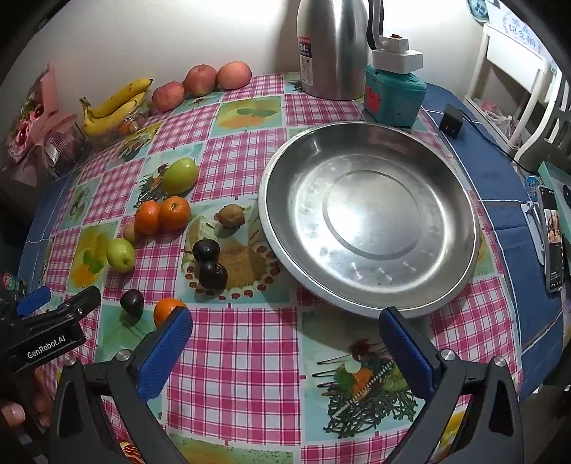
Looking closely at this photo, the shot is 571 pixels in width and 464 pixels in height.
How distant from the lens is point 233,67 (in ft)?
1.095

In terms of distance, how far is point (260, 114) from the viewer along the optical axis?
0.313 meters

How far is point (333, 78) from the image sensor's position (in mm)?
287

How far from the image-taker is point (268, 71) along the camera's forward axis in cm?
39.3

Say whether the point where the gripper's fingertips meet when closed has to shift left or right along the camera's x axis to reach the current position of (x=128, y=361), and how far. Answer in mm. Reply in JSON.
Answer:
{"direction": "left", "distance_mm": 60}

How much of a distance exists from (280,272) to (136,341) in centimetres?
17.5

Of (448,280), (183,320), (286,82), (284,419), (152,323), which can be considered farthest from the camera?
(286,82)

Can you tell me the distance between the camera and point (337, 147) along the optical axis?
25.1 centimetres

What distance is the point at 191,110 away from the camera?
1.169 feet

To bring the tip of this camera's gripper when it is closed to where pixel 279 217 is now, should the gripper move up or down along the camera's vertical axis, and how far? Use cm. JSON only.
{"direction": "up", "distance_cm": 6.3}

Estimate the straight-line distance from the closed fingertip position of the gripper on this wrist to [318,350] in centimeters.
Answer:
6.7

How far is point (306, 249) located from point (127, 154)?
39.7 centimetres

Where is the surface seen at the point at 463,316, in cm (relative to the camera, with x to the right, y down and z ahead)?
(17.8, 7.0, 15.6)

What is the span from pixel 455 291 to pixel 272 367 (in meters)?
0.169

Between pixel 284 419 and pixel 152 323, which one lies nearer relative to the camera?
pixel 284 419

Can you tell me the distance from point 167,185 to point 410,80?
1.182 ft

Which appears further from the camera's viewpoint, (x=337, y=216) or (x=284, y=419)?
(x=337, y=216)

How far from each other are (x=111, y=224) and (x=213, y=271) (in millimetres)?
221

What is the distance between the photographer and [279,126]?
293 mm

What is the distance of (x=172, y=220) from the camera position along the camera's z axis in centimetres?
21.2

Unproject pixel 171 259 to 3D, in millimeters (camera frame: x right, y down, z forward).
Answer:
(-125, 16, 219)

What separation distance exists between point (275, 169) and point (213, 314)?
0.156 m

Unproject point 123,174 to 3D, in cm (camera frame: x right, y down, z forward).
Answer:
(-29.2, -12.8, 30.2)

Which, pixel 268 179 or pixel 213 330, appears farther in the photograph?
pixel 268 179

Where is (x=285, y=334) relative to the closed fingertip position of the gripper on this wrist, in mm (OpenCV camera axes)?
(0, 39, 46)

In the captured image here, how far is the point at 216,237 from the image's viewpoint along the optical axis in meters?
0.226

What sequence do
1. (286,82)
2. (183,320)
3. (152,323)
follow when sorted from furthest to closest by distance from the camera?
(286,82) → (152,323) → (183,320)
